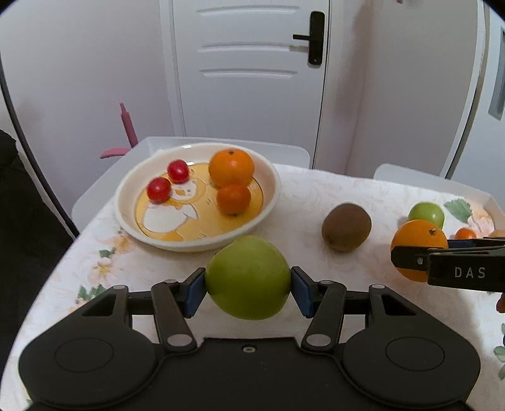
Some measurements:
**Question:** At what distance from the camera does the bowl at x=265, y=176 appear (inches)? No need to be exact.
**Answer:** around 12 inches

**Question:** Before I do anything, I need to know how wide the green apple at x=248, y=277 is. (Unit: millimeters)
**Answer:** around 47 millimeters

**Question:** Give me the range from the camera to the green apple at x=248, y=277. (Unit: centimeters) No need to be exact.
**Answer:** around 12 centimeters

